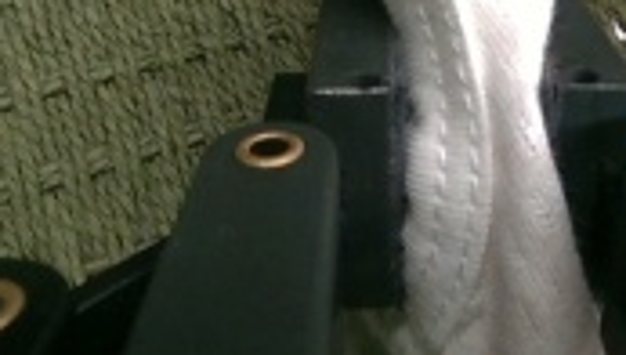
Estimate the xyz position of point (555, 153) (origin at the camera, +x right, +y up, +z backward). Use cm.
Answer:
(2.7, 0.3, -8.6)

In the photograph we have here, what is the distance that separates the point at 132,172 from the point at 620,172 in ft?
0.465

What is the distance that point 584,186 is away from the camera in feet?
0.283

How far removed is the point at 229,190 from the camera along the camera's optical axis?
2.93 inches

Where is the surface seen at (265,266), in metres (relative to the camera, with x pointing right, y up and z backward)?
(-0.004, -0.007, -0.065)

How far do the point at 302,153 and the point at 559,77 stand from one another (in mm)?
31

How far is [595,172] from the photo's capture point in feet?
0.281

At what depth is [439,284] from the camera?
0.288 feet

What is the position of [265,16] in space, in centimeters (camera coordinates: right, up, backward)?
(-1.3, 4.5, -21.8)

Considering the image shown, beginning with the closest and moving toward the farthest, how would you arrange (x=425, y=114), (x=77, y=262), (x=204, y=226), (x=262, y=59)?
(x=204, y=226), (x=425, y=114), (x=77, y=262), (x=262, y=59)

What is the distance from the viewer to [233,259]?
6.6 centimetres

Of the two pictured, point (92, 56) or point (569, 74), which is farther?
point (92, 56)

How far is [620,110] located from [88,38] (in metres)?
0.156

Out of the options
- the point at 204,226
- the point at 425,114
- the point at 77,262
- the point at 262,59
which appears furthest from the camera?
the point at 262,59

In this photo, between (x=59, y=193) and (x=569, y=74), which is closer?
(x=569, y=74)

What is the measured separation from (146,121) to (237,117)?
2.3 cm

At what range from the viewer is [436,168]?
0.089 meters

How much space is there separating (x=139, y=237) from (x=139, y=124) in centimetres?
2.8

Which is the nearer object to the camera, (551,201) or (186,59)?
(551,201)

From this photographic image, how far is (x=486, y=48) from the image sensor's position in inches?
3.46

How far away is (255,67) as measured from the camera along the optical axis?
8.43 inches

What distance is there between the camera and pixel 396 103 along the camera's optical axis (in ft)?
0.282
